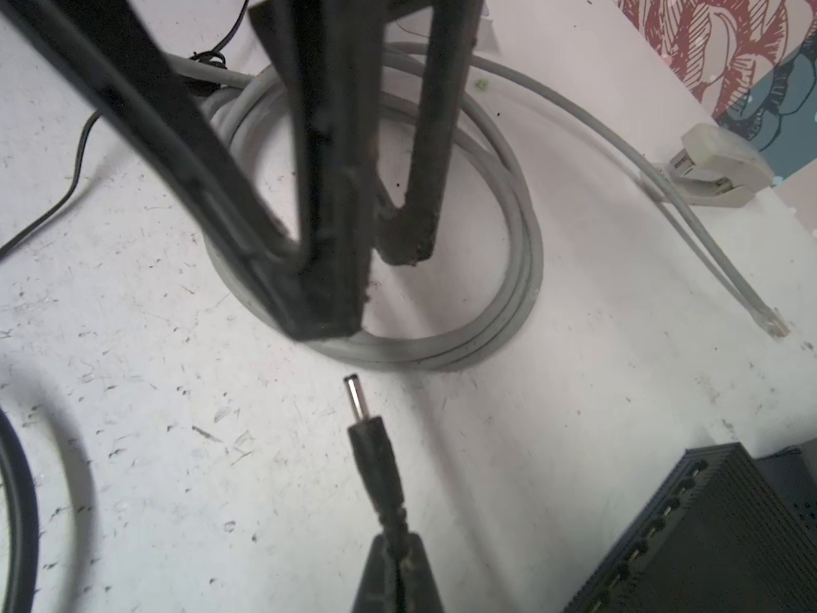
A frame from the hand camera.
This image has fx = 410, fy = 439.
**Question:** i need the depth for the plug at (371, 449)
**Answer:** About 8.3cm.

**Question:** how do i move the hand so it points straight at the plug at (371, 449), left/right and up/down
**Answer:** 0.4cm left / 2.9cm up.

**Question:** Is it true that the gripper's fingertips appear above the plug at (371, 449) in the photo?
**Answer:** No.

